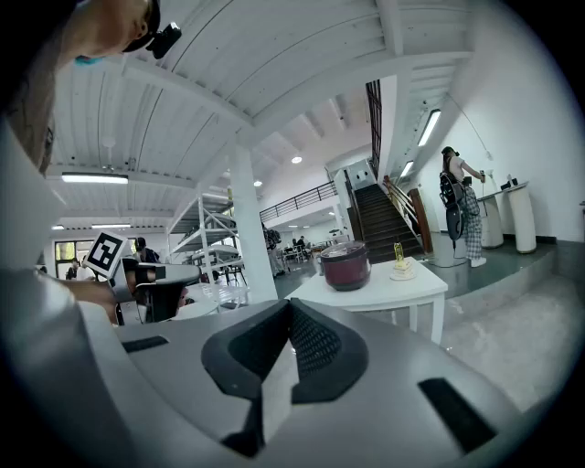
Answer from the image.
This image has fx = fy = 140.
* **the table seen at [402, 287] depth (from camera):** 0.49 m
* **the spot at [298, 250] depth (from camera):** 6.31 m
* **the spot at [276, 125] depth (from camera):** 1.55 m
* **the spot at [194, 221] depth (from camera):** 2.13 m
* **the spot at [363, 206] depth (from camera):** 4.85 m
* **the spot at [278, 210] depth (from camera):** 8.57 m
